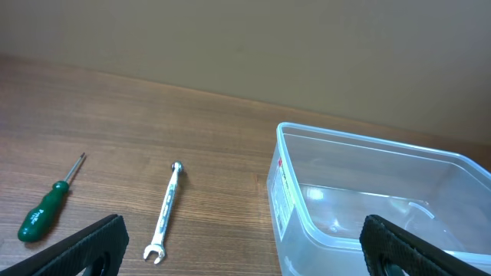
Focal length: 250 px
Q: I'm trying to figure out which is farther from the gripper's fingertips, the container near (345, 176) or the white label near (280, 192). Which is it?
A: The container.
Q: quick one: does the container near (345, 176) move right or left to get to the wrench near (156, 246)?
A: Left.
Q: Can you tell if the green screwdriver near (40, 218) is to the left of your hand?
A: Yep.
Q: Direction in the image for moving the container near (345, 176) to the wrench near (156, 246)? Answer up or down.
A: Down.
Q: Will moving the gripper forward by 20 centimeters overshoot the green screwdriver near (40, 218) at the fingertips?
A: Yep.
